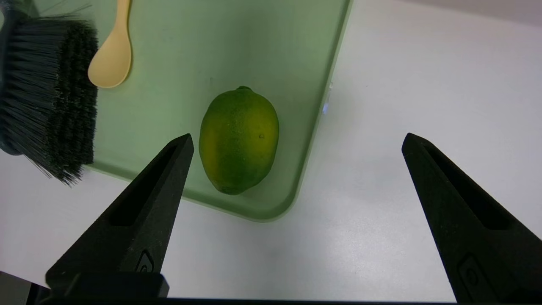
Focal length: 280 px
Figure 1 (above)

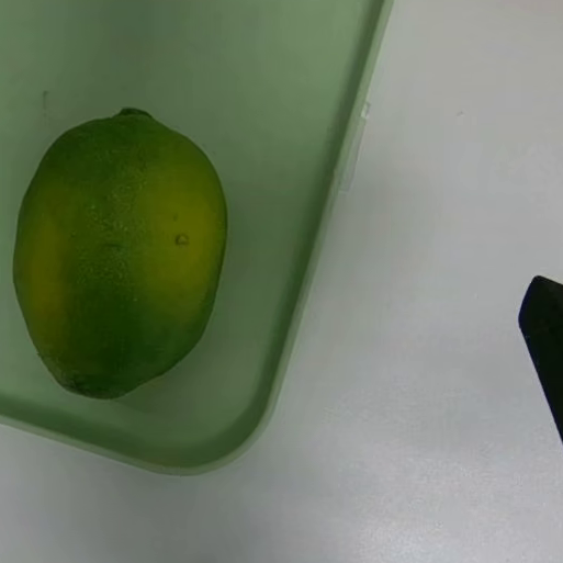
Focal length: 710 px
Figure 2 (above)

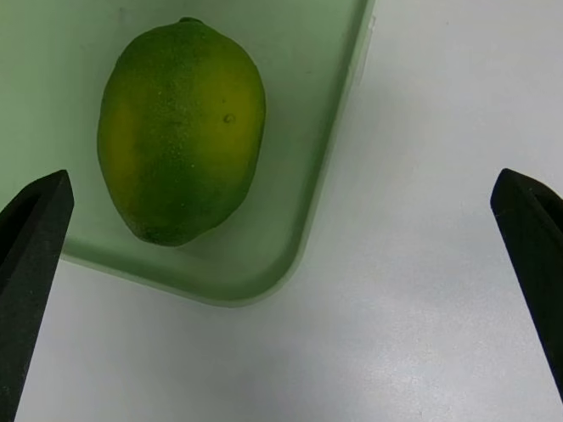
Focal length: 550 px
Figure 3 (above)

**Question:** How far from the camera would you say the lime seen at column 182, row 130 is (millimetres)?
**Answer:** Maybe 185 millimetres.

